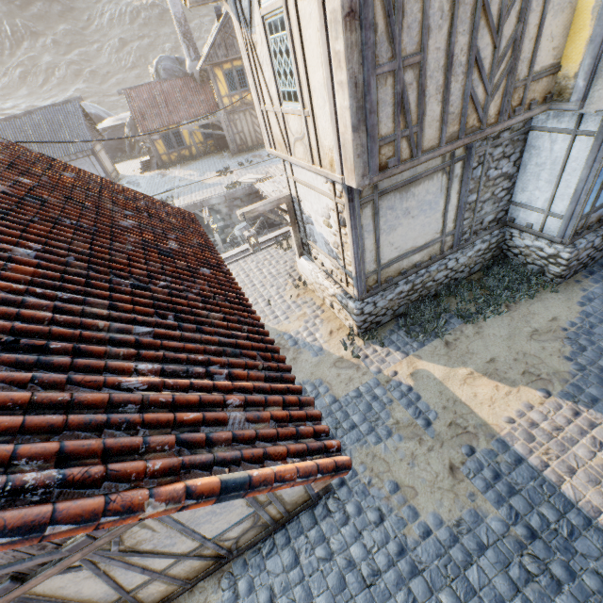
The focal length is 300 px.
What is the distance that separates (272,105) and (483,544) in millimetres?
8578

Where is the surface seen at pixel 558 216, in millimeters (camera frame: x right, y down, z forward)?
(6131, -2036, 7199)

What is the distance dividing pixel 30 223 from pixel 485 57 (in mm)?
6942

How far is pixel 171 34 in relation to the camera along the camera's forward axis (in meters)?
74.3

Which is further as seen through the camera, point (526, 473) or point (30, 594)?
point (526, 473)

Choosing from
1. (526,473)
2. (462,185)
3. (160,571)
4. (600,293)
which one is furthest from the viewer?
(600,293)

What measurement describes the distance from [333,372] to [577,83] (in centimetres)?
724

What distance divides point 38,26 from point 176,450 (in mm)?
119782

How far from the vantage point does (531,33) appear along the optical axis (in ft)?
16.1

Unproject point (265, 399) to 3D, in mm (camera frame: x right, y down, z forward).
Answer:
(-358, 963, 2977)

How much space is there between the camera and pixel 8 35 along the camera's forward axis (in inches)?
2857

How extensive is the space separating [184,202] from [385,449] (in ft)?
59.2

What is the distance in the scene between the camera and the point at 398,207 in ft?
20.9

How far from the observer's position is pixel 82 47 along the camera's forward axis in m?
73.6

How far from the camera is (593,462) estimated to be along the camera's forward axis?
489cm

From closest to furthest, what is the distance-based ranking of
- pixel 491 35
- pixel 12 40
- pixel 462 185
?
pixel 491 35
pixel 462 185
pixel 12 40

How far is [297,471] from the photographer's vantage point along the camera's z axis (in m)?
2.42

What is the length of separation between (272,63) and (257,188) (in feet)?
39.1

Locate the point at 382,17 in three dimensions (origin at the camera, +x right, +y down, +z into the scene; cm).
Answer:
(101, -357, 379)

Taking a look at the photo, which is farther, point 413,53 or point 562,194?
point 562,194

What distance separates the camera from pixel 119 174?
91.4 ft

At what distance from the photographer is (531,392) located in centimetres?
591

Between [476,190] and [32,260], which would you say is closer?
[32,260]
